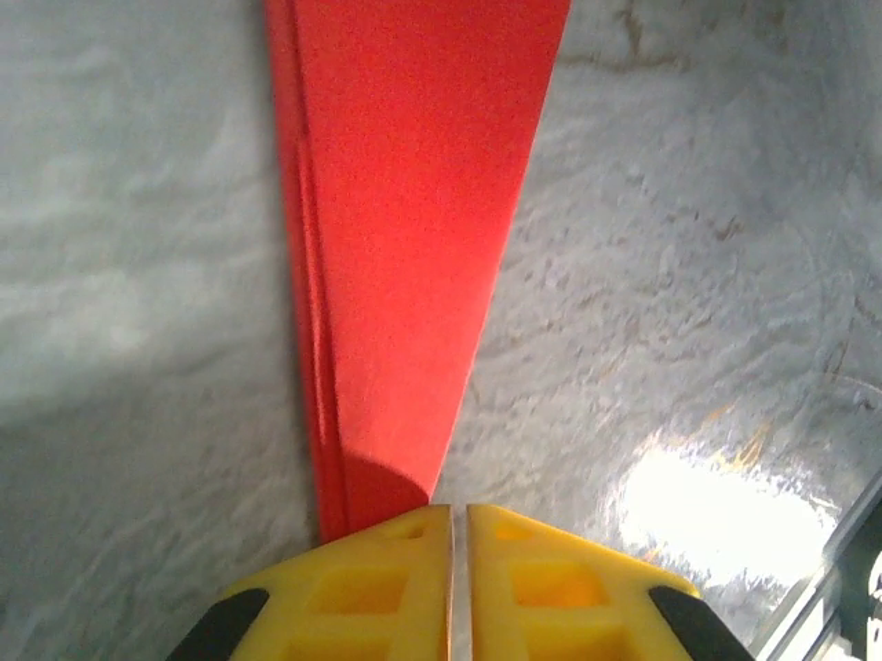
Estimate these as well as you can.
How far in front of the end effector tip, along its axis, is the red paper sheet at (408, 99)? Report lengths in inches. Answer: About 0.6 inches, forward only.
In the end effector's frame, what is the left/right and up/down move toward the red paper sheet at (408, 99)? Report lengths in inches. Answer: The gripper should go 0.3 inches left and 2.7 inches up.
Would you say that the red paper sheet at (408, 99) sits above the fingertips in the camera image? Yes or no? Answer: Yes.
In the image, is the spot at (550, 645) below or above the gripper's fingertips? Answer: In the image, the spot at (550, 645) is below the gripper's fingertips.
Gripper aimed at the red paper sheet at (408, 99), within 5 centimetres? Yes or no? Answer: no
